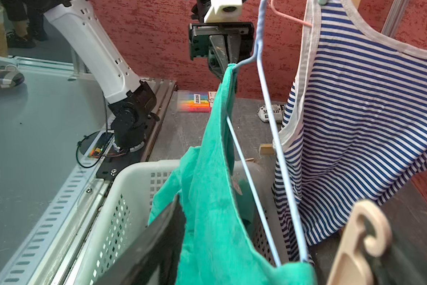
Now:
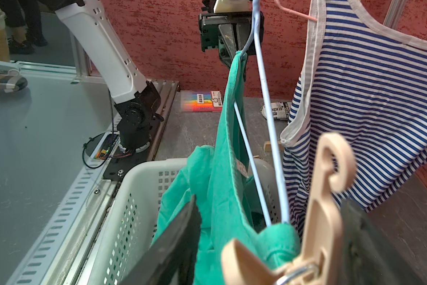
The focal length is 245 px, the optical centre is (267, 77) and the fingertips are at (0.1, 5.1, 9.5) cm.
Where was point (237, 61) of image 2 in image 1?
[229, 74]
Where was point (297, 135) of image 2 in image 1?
[289, 140]
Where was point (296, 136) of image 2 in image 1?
[289, 141]
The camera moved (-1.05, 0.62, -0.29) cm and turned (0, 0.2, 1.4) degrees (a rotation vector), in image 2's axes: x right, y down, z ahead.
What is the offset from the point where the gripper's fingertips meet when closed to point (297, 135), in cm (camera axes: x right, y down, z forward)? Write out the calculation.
In image 1: (289, 140)
Lens distortion: small
Corrected for the turn = (289, 140) rotated by (0, -0.2, -1.4) degrees = (290, 139)
Shift in x = 290 - 297 = -7 px, too small to triangulate
Depth by eye ≈ 35.9 cm
Right of the camera ≈ 4.4 cm
Down from the camera ≈ 7.9 cm
Offset = (right, down, depth) - fingertips = (4.4, 7.9, 35.9) - (0.1, 5.1, 9.5) = (4.3, 2.8, 26.4) cm
Would closing now pinch that exact spot? no
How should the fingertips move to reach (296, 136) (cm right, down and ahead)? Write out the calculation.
In image 1: (289, 141)
Lens distortion: small
Corrected for the turn = (289, 141) rotated by (0, -0.2, -1.4) degrees = (290, 140)
Shift in x = 290 - 296 = -6 px, too small to triangulate
Depth by eye ≈ 35.9 cm
Right of the camera ≈ 4.3 cm
Down from the camera ≈ 8.0 cm
Offset = (right, down, depth) - fingertips = (4.3, 8.0, 35.9) - (0.1, 5.1, 9.5) = (4.2, 2.9, 26.4) cm
Would closing now pinch that exact spot? no
